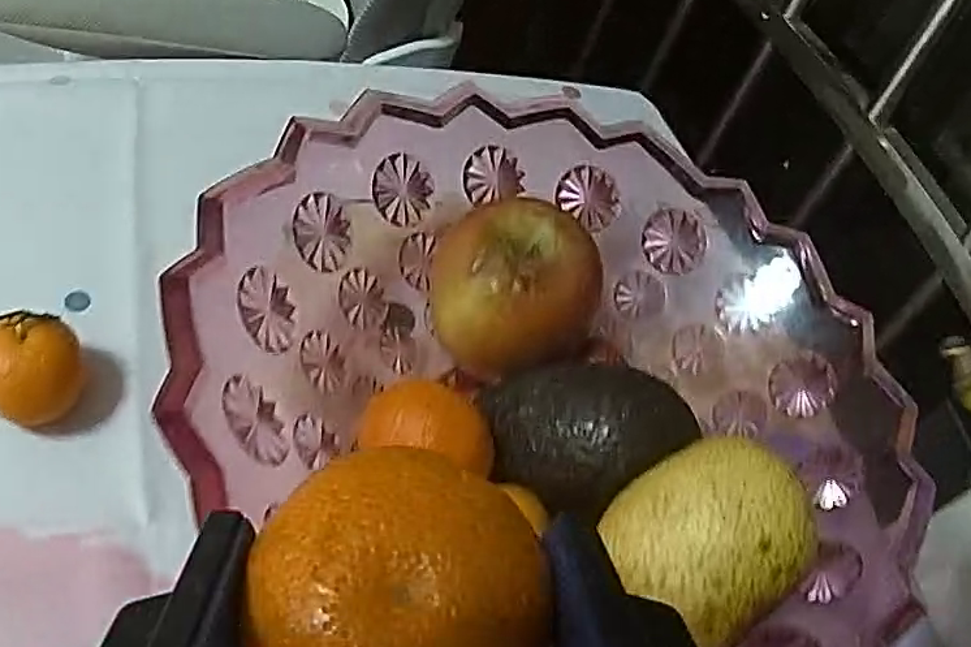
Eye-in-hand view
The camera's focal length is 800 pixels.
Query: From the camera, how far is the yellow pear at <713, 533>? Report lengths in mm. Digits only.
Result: 204
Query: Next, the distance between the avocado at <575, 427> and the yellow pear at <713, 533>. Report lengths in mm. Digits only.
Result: 64
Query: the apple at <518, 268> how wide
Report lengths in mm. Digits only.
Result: 64
